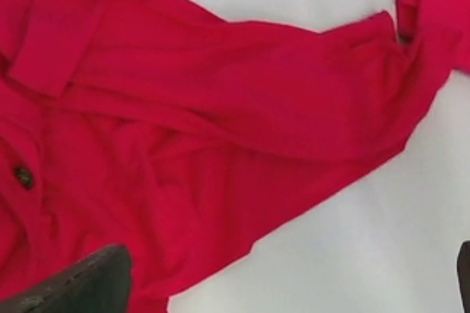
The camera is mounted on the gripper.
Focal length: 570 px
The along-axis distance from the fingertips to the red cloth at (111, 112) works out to 0.264 m.
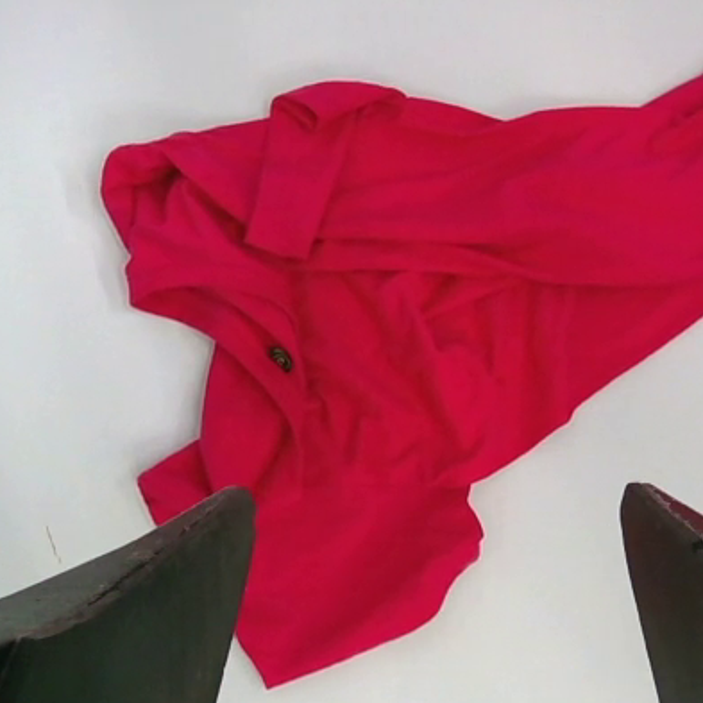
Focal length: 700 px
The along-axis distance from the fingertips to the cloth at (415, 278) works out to 0.292 m.
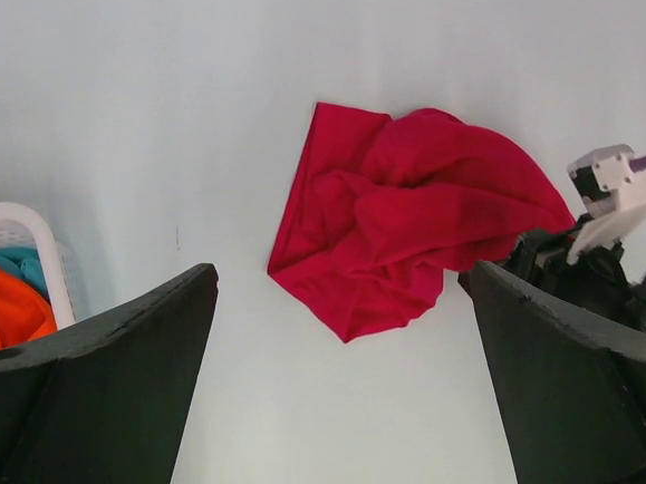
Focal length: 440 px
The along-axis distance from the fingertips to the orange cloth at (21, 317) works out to 0.090 m.
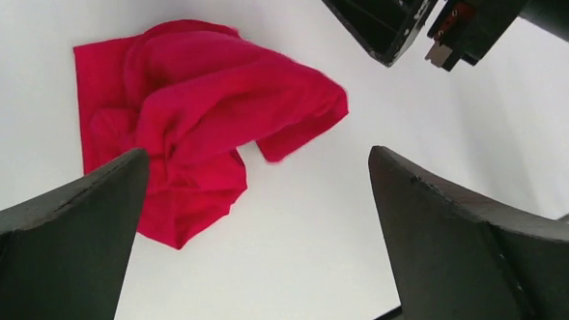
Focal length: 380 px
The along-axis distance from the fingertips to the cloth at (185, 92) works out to 0.162 m.
